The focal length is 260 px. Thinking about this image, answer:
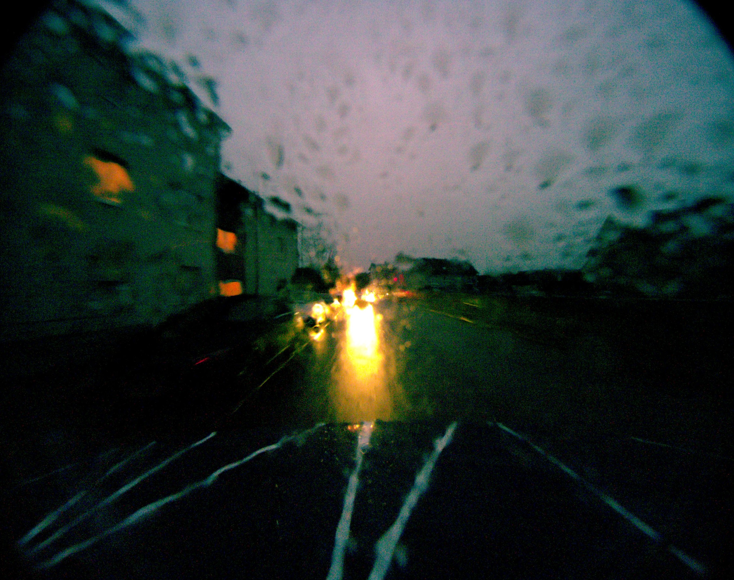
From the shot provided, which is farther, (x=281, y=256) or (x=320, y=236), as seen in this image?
(x=281, y=256)

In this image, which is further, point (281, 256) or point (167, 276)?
point (281, 256)

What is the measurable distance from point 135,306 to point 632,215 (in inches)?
1905

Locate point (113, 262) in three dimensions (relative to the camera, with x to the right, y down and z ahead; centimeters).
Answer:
(-679, -81, 687)

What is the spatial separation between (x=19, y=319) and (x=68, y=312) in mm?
765

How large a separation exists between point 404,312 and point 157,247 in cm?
1460

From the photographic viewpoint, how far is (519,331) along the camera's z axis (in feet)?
28.7

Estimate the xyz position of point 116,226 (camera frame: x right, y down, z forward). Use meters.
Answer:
(-6.77, -1.78, 6.92)

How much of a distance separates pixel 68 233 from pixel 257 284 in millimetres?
9804

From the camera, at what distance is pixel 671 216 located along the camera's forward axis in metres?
30.5

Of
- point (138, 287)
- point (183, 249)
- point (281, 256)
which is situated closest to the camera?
point (138, 287)

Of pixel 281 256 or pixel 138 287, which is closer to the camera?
pixel 138 287

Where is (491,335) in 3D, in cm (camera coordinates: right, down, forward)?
(428, 147, 894)

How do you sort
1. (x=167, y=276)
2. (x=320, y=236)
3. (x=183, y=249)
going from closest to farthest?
(x=167, y=276) < (x=183, y=249) < (x=320, y=236)

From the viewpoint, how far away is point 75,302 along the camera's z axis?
6.09 meters

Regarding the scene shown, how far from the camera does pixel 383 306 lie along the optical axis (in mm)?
25875

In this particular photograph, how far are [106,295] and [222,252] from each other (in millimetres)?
5431

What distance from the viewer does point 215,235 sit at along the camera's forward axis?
1052cm

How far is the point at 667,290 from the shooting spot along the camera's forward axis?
90.9 ft

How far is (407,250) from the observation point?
3767cm

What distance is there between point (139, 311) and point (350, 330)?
695 cm

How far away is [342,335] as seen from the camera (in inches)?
390

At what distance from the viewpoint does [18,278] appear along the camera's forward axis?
5197 mm
